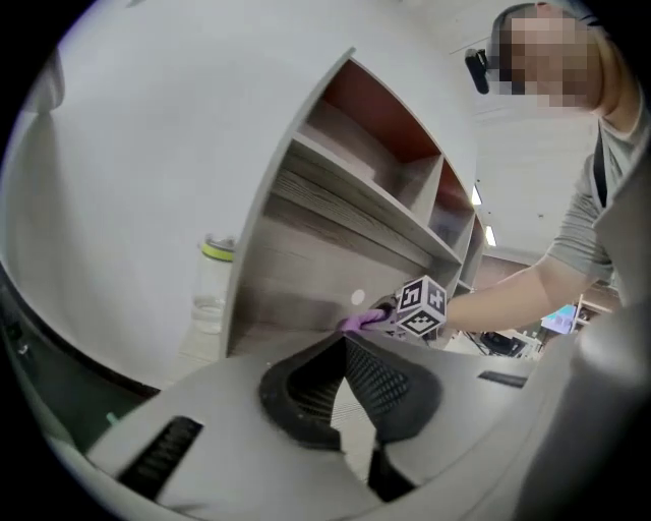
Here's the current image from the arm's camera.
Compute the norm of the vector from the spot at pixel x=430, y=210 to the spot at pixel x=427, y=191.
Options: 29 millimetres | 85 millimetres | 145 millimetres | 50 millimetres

50 millimetres

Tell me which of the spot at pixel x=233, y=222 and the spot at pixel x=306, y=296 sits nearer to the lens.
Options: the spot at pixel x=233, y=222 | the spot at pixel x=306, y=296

the spot at pixel x=233, y=222

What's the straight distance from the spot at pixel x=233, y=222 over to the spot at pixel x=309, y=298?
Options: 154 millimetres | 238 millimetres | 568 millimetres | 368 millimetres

238 millimetres

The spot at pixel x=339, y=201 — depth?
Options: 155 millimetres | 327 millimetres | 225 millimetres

327 millimetres

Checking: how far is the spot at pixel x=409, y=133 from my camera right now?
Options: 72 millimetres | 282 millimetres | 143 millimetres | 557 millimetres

282 millimetres

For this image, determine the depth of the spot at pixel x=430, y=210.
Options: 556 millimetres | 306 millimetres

306 millimetres

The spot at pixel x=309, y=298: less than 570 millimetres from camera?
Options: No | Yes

Yes

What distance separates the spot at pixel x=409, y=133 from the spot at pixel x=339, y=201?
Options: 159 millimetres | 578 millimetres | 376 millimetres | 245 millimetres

245 millimetres

